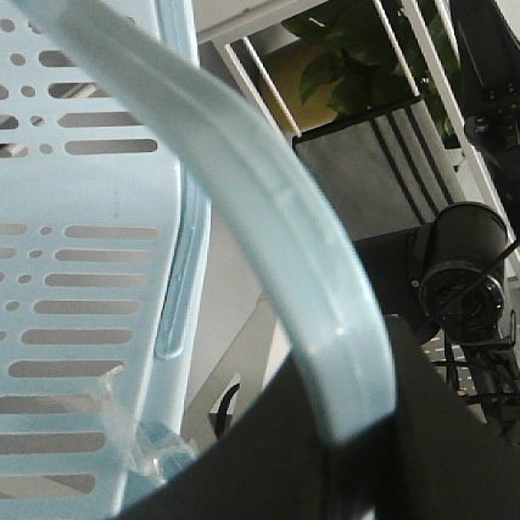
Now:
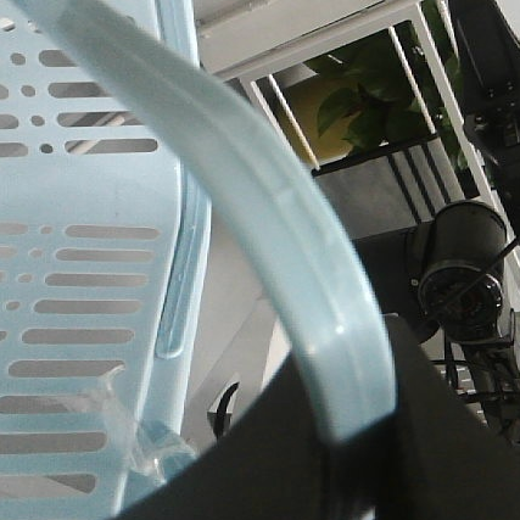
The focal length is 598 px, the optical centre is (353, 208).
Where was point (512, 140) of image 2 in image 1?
moved
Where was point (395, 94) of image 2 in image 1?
[378, 57]
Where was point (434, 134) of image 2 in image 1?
[417, 97]
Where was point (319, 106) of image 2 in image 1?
[301, 73]
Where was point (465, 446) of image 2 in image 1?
on the gripper
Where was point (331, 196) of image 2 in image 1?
[313, 165]
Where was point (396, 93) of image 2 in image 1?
[379, 56]
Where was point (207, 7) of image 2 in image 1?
out of view
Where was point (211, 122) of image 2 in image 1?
moved
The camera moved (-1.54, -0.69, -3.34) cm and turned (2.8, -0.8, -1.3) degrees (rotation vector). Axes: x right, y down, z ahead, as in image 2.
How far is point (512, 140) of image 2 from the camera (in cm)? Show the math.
In image 1: it moved, so can't triangulate
Estimated depth ≈ 38.0 cm
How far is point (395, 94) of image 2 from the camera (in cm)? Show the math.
In image 1: (378, 57)
Lens distortion: small
Without the rotation = (378, 57) rotated by (-2.8, 0.8, 1.3) degrees = (389, 88)
Shift in x = 389 − 395 = -6 px, too small to triangulate
Estimated depth ≈ 164.7 cm
